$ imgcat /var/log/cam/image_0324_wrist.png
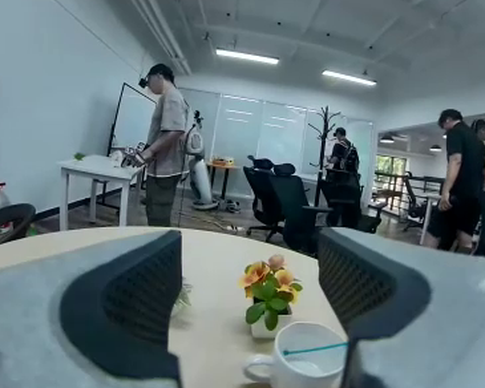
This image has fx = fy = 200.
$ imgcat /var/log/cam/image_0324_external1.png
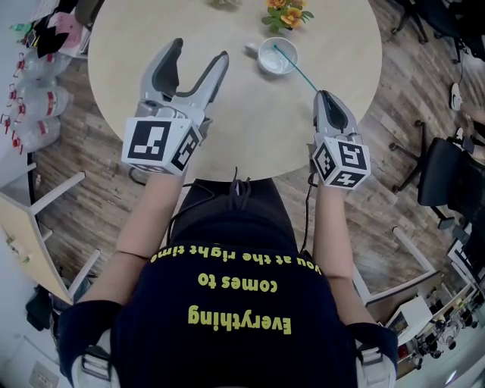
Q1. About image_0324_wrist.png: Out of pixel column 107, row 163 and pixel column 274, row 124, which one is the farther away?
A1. Pixel column 274, row 124

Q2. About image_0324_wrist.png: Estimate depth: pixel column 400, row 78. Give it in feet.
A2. 11.9 ft

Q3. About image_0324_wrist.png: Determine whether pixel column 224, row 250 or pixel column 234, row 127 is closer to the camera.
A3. Pixel column 224, row 250

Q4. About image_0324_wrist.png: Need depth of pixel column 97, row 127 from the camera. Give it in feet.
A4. 7.6 ft

